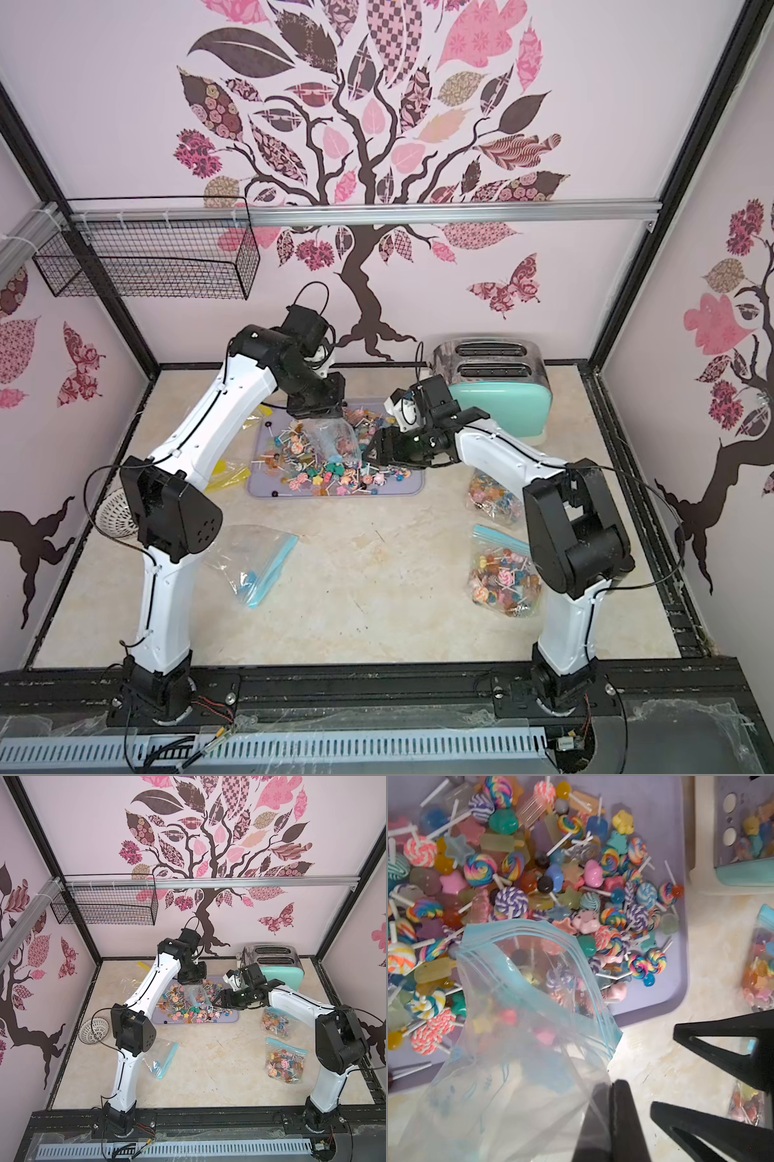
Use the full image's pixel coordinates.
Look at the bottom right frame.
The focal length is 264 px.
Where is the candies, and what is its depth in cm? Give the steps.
Location: (480, 879)
Endpoints: (476, 853), (484, 885)
Size in pixels = √((484 − 476)² + (885 − 853)²) = 33 px
Actual size ≈ 2.5 cm
Distance from the camera = focal length × actual size / size in pixels = 264 × 2.5 / 33 = 20.0 cm
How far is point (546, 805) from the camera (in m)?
0.234
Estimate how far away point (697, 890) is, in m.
0.306
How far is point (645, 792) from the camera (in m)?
0.271
